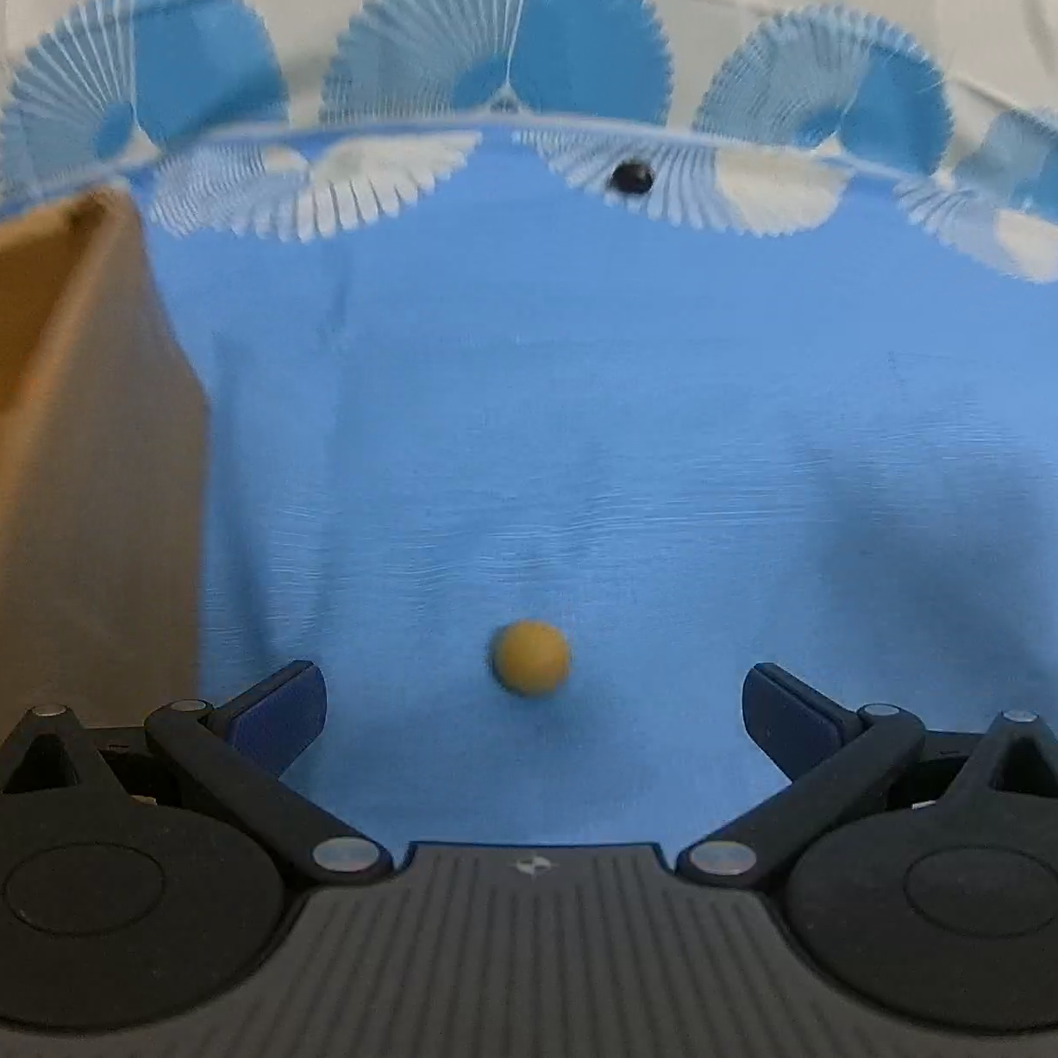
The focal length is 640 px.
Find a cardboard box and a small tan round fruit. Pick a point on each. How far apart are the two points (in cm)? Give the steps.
Cardboard box: pixel (30, 453), depth ≈ 12.3 cm
Small tan round fruit: pixel (530, 660), depth ≈ 22.3 cm
Offset across the image ≈ 14.2 cm
Depth offset = 22.3 - 12.3 = 10.0 cm
Distance = sqrt(offset across the image^2 + depth offset^2) = sqrt(14.2^2 + 10.0^2) = 17.4 cm
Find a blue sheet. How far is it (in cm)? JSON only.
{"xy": [686, 453], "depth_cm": 29.1}
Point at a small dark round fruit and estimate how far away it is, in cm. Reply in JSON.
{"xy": [630, 176], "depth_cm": 39.7}
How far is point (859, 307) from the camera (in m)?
0.365
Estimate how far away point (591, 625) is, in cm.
24.4
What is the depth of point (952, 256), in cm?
42.0
